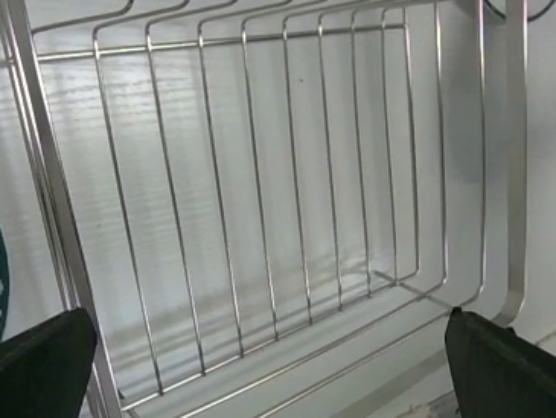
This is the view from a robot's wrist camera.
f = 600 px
**Question:** So how far away from us is the surface at x=81, y=153 in this picture? I need it in centimeters.
**Answer:** ~32.5 centimetres

**Question:** What distance is there between the surface at x=81, y=153 and the surface at x=482, y=188? I need it in centimeters.
**Answer:** ~37.9 centimetres

**Question:** Tell me the distance between the camera and the surface at x=544, y=139. I need it in centimeters.
**Answer:** ~62.0 centimetres

**Question:** What's the camera's distance to the surface at x=0, y=106? I need it in centimeters.
**Answer:** ~29.9 centimetres

**Question:** Let me know the depth of the surface at x=494, y=344. I need it in centimeters.
**Answer:** ~11.2 centimetres

